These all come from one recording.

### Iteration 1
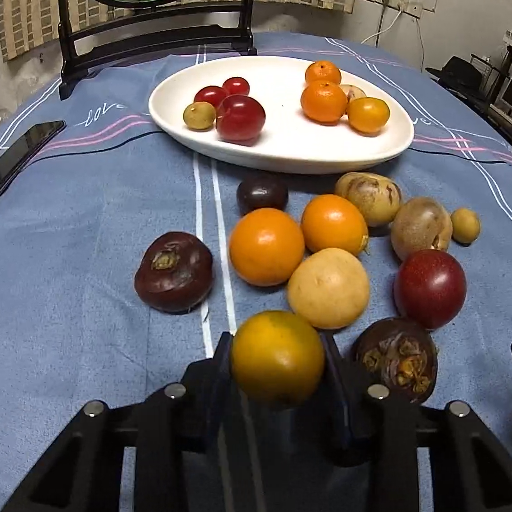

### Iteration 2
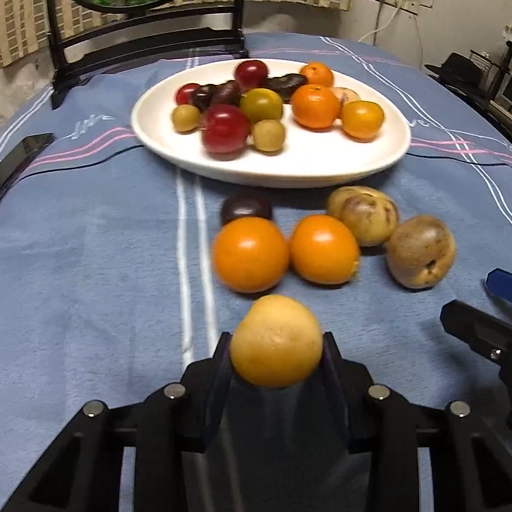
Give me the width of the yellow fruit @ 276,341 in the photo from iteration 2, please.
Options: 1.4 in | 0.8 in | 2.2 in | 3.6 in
1.4 in
